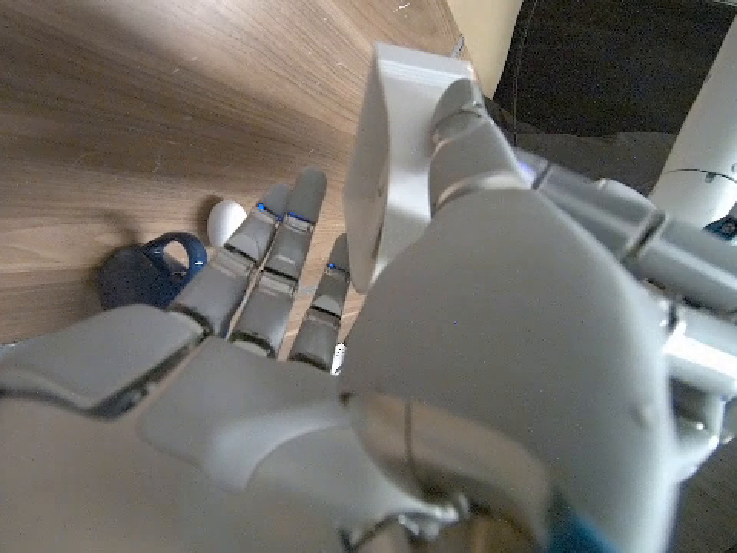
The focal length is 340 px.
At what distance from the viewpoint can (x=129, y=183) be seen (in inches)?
10.86

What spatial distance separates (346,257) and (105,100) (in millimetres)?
219

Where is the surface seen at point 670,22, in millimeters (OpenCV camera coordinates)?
(1079, -848, 1411)

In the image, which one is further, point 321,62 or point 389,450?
point 321,62

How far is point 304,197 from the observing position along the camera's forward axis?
0.496ft

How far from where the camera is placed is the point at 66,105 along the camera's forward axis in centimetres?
21.7

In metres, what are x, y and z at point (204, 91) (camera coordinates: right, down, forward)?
(-0.144, -0.149, 0.292)

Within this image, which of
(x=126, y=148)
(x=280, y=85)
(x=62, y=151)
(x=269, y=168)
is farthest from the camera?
(x=269, y=168)

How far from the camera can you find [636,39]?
1492 mm

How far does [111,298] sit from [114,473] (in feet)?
0.972

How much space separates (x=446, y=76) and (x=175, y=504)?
6.13 inches

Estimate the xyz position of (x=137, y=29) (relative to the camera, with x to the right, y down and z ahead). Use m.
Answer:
(-0.163, -0.160, 0.230)

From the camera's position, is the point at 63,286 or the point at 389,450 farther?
the point at 63,286

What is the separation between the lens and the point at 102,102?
233mm

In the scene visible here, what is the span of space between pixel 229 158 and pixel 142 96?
4.02 inches

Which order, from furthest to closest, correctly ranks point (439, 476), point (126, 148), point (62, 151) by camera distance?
point (126, 148)
point (62, 151)
point (439, 476)

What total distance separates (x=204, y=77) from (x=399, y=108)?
0.778ft

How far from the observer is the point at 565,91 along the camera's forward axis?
1.704m

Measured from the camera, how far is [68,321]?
28.8 centimetres

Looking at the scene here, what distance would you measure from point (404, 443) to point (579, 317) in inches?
1.27

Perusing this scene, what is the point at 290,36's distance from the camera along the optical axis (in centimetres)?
33.7

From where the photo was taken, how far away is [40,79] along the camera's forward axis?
0.199 meters

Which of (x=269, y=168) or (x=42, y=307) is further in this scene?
(x=269, y=168)
